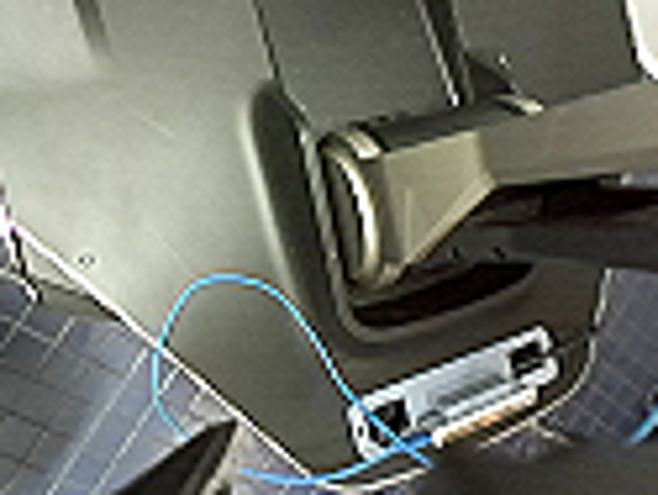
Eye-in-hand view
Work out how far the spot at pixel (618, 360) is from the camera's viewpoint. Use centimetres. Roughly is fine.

96

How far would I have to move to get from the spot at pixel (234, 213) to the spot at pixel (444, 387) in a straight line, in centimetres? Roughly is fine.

24

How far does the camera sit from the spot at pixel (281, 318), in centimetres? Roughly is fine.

38

